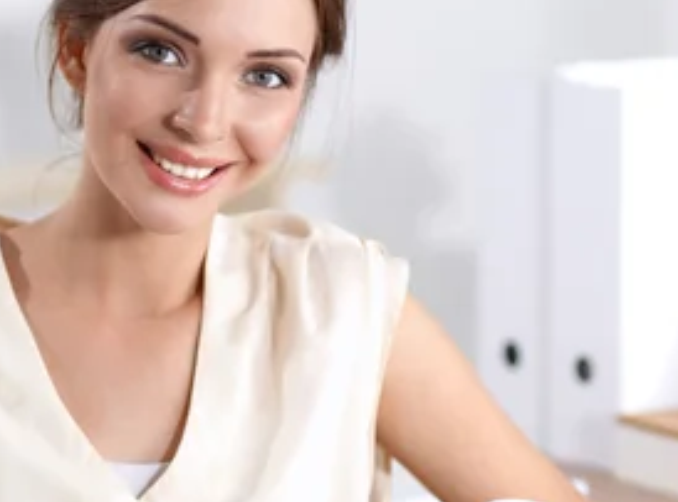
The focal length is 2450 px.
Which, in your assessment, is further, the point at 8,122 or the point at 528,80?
the point at 8,122

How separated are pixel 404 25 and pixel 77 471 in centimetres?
187

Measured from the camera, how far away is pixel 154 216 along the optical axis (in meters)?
1.67

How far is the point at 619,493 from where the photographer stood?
2320mm

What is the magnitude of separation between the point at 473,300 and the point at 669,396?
1074mm

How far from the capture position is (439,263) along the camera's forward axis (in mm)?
3466

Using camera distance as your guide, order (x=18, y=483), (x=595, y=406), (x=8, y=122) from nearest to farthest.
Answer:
(x=18, y=483) → (x=595, y=406) → (x=8, y=122)

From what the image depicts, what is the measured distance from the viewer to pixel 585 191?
2.42 meters

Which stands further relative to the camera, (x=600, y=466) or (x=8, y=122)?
(x=8, y=122)

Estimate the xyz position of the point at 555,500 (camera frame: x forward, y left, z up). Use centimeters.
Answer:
(188, -17, -19)

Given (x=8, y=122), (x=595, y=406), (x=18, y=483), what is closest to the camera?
(x=18, y=483)

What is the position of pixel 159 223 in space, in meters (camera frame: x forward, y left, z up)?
(1.67, 0.12, 0.02)

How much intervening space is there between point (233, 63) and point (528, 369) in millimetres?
915

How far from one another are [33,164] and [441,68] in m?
0.68

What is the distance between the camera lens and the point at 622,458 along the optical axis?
2.38 m

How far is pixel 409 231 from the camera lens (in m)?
3.45

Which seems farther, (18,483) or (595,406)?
(595,406)

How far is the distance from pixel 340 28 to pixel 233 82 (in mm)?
126

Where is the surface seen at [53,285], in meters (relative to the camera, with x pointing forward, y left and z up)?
(1.73, 0.20, -0.02)

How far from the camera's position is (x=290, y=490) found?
1.69 m

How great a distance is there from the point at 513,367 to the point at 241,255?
0.76 meters

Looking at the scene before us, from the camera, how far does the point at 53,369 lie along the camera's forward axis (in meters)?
1.70

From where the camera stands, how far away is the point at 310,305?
5.83 ft
